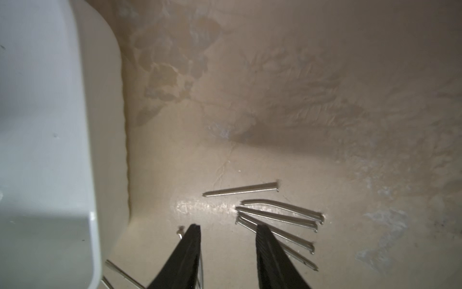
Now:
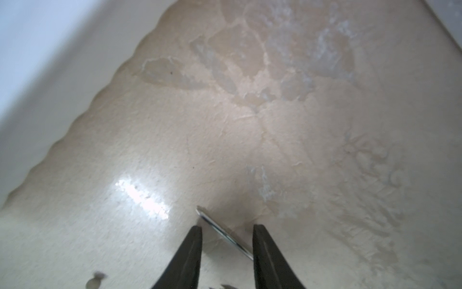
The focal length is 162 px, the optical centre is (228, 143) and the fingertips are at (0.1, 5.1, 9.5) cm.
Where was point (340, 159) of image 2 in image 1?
[254, 79]
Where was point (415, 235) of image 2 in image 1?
[361, 80]
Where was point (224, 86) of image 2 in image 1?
[168, 99]
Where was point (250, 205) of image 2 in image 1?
[222, 146]
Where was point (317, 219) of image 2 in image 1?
[268, 125]
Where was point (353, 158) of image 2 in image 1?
[261, 71]
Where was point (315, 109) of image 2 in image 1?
[216, 68]
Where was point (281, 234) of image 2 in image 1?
[253, 150]
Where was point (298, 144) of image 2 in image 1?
[222, 93]
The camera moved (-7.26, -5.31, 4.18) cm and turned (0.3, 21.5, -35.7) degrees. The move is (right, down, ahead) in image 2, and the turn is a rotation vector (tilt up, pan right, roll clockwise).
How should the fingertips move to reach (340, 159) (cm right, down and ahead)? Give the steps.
Match in image 1: (254, 79)
Lens distortion: small
Without the rotation = (254, 79) rotated by (-0.3, -21.5, 35.7) degrees = (228, 90)
Disparity in x = 228 − 340 = -112 px
Pixels from centre = 228 − 228 = 0 px
Depth = (focal length × move right − pixels from centre × move ahead) ÷ disparity = (162 × (-7.26) − 0 × 4.18) ÷ (-112) = (-1176.12 − 0) ÷ (-112) = -1176.12 ÷ (-112) = 10.5 cm
Right of the camera = (x − centre x) × depth ÷ focal length = (340 − 228) × 10.5 ÷ 162 = 7.3 cm
Down from the camera = (y − centre y) × depth ÷ focal length = (159 − 143) × 10.5 ÷ 162 = 1.0 cm
From the fingertips = (right, down, depth) − fingertips = (7.3, 1.0, 10.5) − (0.1, 5.1, 9.5) = (7.2, -4.1, 1.0) cm
If I closed now, would that point be between the fingertips? no
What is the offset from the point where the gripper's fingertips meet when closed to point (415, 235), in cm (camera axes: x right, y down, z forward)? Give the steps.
Match in image 1: (361, 80)
Lens distortion: small
Without the rotation = (361, 80) rotated by (-0.3, -21.5, 35.7) degrees = (291, 149)
Disparity in x = 291 − 415 = -124 px
Pixels from centre = 291 − 228 = 63 px
Depth = (focal length × move right − pixels from centre × move ahead) ÷ disparity = (162 × (-7.26) − 63 × 4.18) ÷ (-124) = (-1176.12 − 263.34) ÷ (-124) = -1439.46 ÷ (-124) = 11.6 cm
Right of the camera ≈ 13.4 cm
Down from the camera ≈ 6.2 cm
From the fingertips = (right, down, depth) − fingertips = (13.4, 6.2, 11.6) − (0.1, 5.1, 9.5) = (13.3, 1.1, 2.1) cm
If I closed now, would that point be between the fingertips? no
